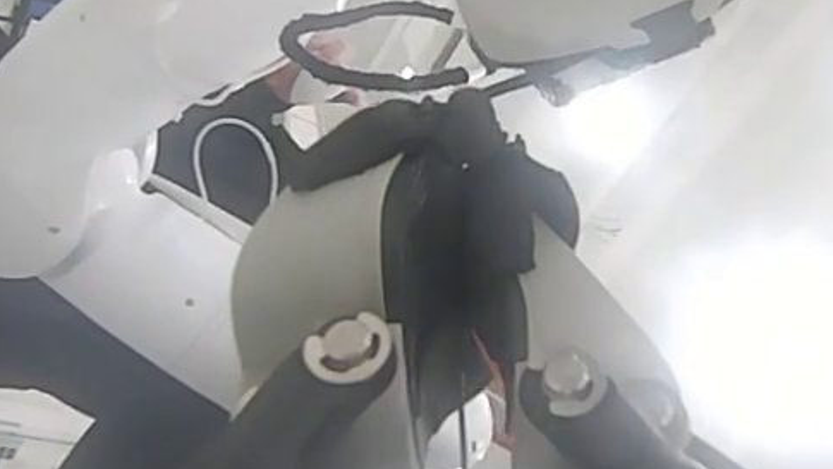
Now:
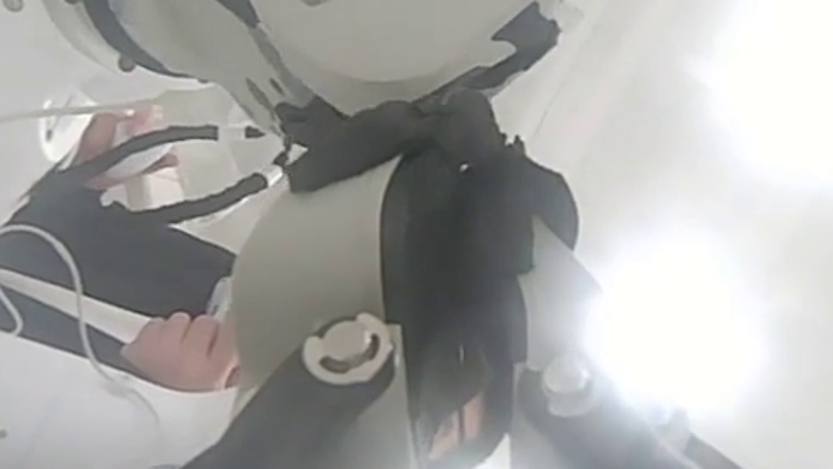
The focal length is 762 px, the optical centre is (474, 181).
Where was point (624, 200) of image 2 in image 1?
[760, 205]
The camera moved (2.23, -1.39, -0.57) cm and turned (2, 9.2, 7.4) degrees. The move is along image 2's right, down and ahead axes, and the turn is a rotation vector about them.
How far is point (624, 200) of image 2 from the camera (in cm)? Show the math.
Same point in image 1: (760, 205)
Lens distortion: small
Without the rotation = (760, 205) rotated by (-2, -9.2, -7.4) degrees = (630, 202)
Disparity in x = 630 - 624 = 6 px, too small to triangulate
Depth ≈ 587.6 cm
